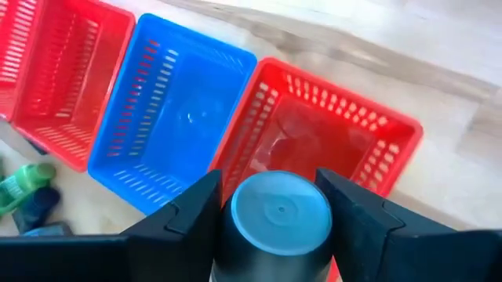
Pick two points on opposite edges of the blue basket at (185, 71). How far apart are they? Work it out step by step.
Actual size: about 14.9 cm
Edge pixels: (134, 205), (200, 34)
Apparent size = sqrt((200 - 134)^2 + (205 - 34)^2) = 183 px
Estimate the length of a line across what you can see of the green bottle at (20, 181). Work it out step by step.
Actual size: about 3.2 cm
Edge pixels: (14, 173), (29, 194)
Apparent size = sqrt((29 - 14)^2 + (194 - 173)^2) = 26 px
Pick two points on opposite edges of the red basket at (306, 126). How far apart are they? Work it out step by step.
Actual size: about 11.6 cm
Edge pixels: (230, 122), (389, 191)
Apparent size = sqrt((389 - 230)^2 + (191 - 122)^2) = 173 px
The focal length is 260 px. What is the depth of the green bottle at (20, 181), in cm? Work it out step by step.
Distance = focal length * actual size / apparent size = 260 * 3.2 / 26 = 32.0 cm
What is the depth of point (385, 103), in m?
0.208
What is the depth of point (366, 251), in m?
0.069
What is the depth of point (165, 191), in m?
0.243
